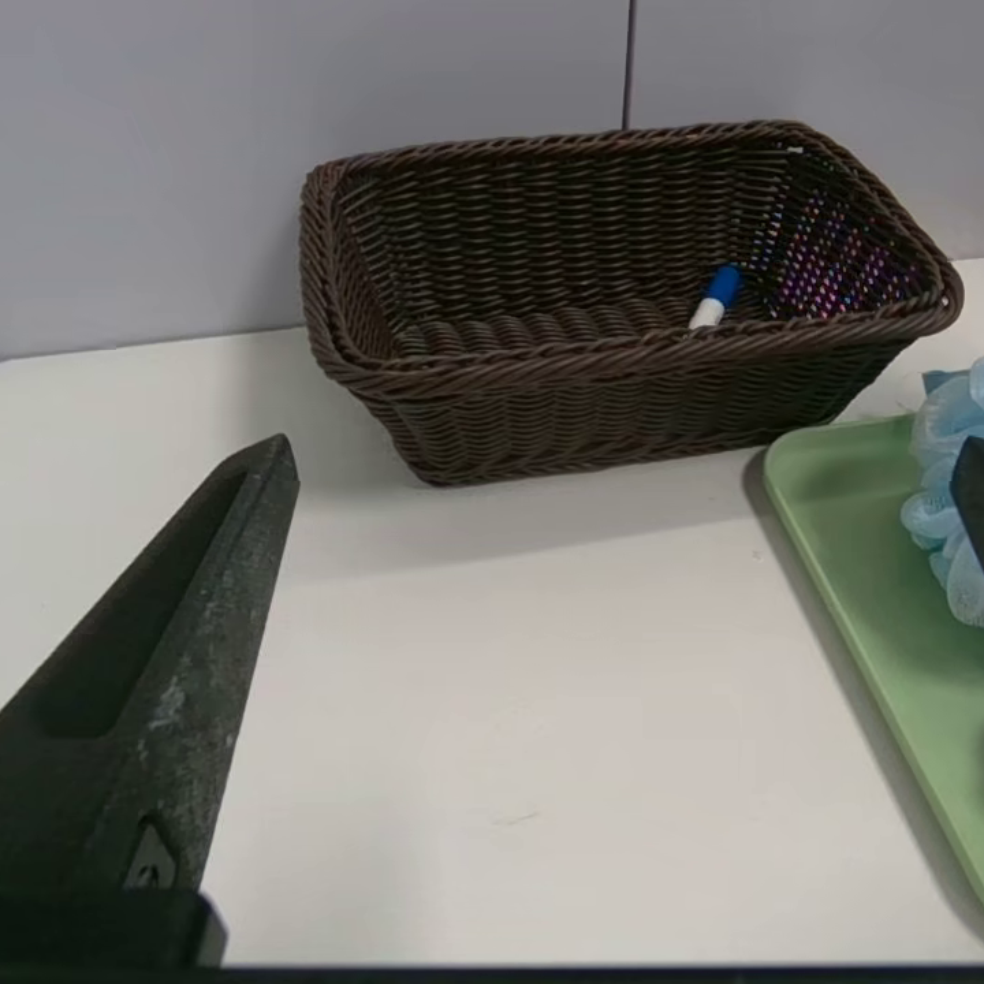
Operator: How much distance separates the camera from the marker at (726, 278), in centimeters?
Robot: 54 cm.
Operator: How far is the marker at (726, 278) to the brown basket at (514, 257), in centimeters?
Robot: 13 cm.
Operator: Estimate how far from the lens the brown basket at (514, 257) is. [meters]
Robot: 0.52 m.
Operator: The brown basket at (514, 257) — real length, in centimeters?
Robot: 29 cm.
